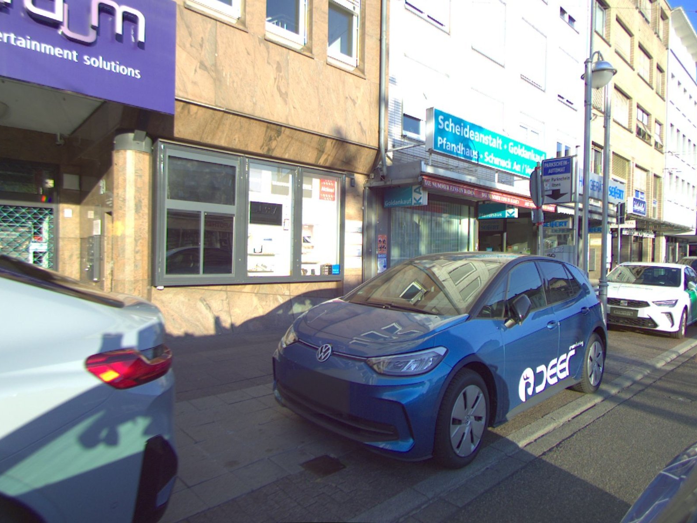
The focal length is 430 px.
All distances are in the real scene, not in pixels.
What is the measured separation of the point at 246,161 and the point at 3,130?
16.8ft

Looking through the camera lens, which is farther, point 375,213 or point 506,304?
point 375,213

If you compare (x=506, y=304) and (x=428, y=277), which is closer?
(x=506, y=304)

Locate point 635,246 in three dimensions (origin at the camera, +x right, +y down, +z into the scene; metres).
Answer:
(15.05, -0.73, 23.51)

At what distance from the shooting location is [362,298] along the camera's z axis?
4.15 m

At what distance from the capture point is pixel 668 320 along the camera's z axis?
860cm

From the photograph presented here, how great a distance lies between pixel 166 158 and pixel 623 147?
22350 millimetres

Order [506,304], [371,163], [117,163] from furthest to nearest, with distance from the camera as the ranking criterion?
[371,163] → [117,163] → [506,304]

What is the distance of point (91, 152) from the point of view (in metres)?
7.97

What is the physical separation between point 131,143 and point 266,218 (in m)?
2.68

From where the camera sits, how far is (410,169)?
8758mm

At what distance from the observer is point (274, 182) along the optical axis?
8192 mm

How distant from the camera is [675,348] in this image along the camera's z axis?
24.9ft

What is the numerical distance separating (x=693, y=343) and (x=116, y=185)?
1016 cm

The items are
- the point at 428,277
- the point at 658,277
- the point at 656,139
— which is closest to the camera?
the point at 428,277

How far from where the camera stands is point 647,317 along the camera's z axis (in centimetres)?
883

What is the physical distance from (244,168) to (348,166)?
95.5 inches

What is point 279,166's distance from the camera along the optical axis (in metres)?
8.31

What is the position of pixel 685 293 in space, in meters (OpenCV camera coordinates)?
(6.58, 0.60, 8.82)

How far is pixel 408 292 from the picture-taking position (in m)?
5.12

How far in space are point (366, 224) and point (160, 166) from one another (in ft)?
14.7

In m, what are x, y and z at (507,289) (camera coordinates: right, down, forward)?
(1.41, 0.24, 3.91)

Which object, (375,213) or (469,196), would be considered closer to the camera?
(375,213)
